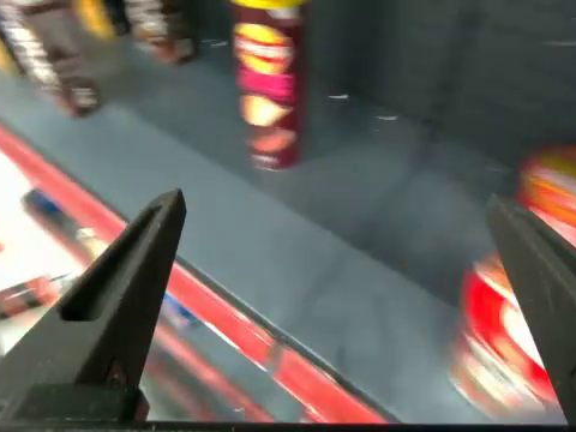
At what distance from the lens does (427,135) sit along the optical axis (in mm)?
477

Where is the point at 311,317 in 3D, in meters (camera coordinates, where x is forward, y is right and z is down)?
(0.373, 0.022, 0.096)

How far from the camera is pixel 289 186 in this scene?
479 mm

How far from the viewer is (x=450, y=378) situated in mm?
337

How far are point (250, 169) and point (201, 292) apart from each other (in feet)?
0.55

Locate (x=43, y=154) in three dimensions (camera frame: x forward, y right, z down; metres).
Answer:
(0.515, -0.310, -0.079)

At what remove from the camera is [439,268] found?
408 millimetres

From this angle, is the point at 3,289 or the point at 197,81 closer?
the point at 197,81

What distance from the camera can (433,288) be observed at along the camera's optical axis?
393 millimetres

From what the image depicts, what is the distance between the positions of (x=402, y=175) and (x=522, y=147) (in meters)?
0.14

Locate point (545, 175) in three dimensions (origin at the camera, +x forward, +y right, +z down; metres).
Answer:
(0.346, 0.234, -0.037)

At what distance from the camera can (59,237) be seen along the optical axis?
94.5 centimetres

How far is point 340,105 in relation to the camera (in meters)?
0.54

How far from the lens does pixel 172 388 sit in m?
1.13

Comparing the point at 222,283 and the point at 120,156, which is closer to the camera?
the point at 222,283

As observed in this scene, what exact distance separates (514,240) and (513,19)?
1.094 ft

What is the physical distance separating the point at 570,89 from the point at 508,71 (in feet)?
0.19

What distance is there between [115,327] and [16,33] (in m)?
0.55

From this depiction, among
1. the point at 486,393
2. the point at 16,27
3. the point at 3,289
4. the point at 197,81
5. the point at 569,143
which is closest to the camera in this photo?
the point at 486,393

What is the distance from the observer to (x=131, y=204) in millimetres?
457

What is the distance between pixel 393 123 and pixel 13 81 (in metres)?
0.57

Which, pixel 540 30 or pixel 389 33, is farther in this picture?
pixel 389 33

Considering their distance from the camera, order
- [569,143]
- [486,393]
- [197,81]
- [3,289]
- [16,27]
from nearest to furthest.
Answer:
1. [486,393]
2. [569,143]
3. [16,27]
4. [197,81]
5. [3,289]
